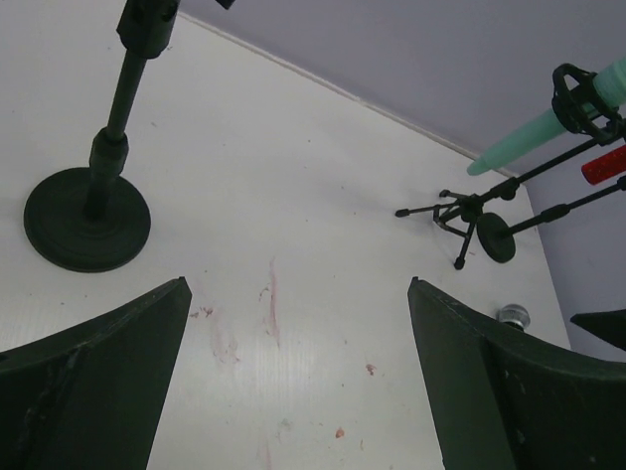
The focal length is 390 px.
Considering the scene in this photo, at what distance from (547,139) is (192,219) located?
1.431 ft

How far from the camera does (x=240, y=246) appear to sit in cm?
47.4

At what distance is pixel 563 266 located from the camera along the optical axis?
898 millimetres

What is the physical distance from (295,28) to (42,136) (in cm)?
39.1

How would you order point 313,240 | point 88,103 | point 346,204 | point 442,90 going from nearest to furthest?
point 88,103
point 313,240
point 346,204
point 442,90

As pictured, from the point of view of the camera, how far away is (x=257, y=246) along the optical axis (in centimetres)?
48.6

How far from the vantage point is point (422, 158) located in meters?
0.770

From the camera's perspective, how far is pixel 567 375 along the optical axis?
0.191ft

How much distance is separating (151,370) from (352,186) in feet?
1.757

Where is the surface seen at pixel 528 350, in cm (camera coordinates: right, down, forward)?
(4.4, 2.4, 7.9)

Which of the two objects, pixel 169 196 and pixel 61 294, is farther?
pixel 169 196

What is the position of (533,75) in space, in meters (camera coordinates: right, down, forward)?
(0.398, -0.289, 0.698)

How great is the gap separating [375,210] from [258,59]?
303mm

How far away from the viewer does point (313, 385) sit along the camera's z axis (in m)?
0.457

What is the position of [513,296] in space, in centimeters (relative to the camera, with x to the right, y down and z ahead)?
(39.7, 12.2, 76.3)

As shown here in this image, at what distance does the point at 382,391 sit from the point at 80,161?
1.475 feet

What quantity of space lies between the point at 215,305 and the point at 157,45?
0.948ft

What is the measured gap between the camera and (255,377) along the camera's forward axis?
0.422 metres

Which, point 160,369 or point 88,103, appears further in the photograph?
point 88,103

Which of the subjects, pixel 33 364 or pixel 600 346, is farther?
pixel 600 346

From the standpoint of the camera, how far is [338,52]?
645mm

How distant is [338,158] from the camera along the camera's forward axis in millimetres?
632

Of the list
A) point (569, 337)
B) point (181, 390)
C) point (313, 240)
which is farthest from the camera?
point (569, 337)
